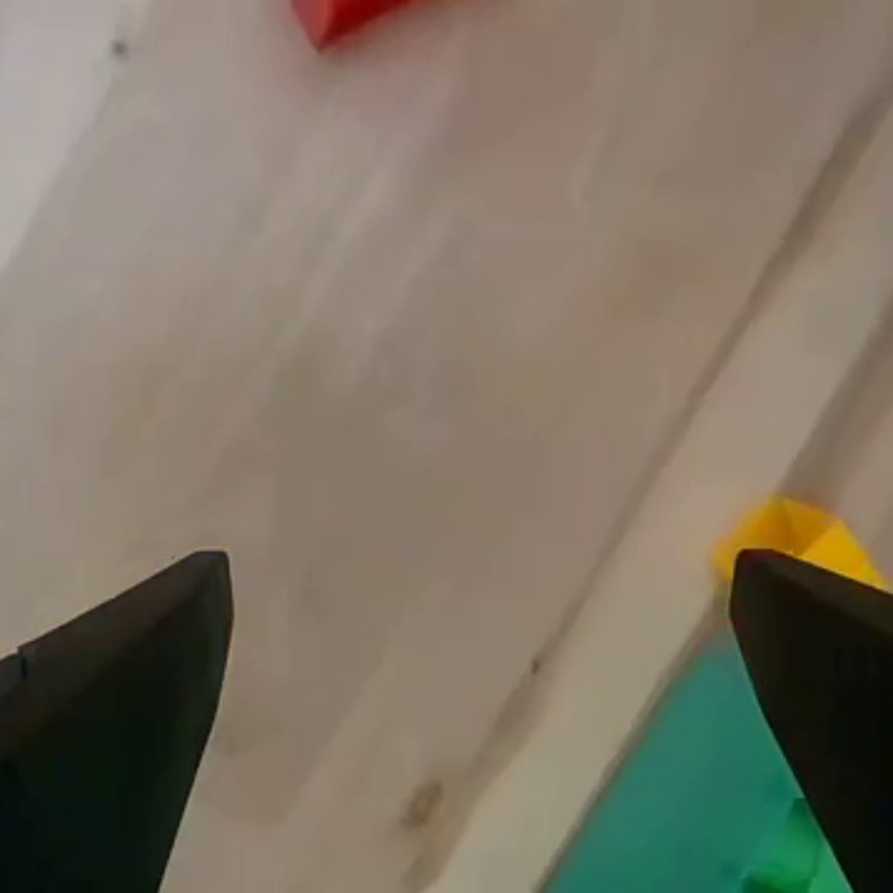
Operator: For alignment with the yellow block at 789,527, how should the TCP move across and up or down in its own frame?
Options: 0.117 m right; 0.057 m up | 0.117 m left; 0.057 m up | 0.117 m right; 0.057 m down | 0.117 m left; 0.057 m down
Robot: 0.117 m right; 0.057 m down
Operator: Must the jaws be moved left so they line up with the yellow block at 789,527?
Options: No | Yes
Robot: No
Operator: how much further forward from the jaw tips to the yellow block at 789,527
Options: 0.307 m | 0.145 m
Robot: 0.145 m
